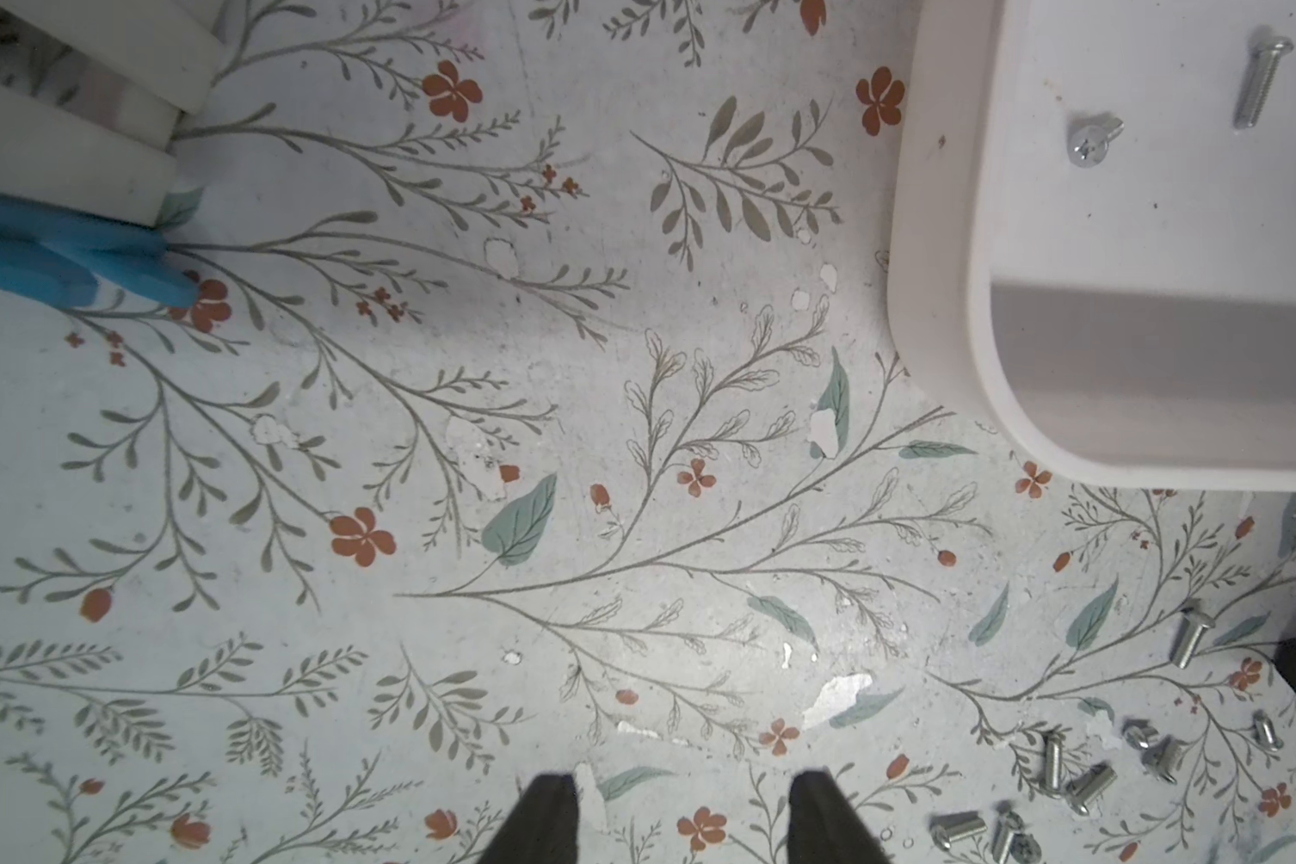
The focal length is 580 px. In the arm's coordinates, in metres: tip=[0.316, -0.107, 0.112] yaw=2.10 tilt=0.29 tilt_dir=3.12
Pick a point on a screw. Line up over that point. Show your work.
Screw: pixel (1262, 65)
Where the gripper would land: (650, 557)
Offset right in the picture ≈ 0.199 m
Offset up in the picture ≈ 0.149 m
Picture right, in the arm's axes = (cos(yaw), sin(yaw)) = (cos(2.10), sin(2.10)) = (-0.505, 0.863)
Picture up, in the arm's axes = (-sin(yaw), cos(yaw)) = (-0.863, -0.505)
Move = offset right × picture right + offset up × picture up = 0.199 × (-0.505, 0.863) + 0.149 × (-0.863, -0.505) = (-0.229, 0.096) m
Goal = tip + move = (0.316, -0.107) + (-0.229, 0.096) = (0.087, -0.011) m
Distance to move = √((-0.229)² + 0.096²) = 0.248 m
Lined up before moving (within 0.02 m)? 0.248 ≥ 0.02, so no
